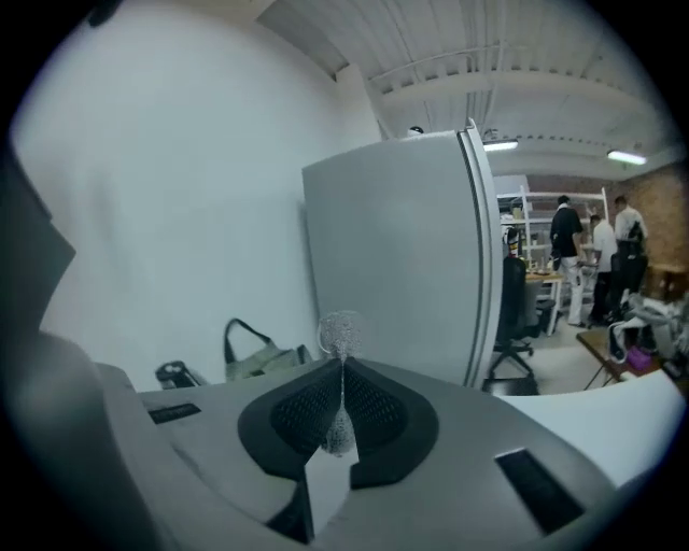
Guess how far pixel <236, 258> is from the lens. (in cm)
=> Somewhere near 56.1 cm.
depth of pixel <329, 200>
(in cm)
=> 67.4 cm, roughly.
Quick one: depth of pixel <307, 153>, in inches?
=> Roughly 34.9 in.
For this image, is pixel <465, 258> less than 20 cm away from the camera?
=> No.
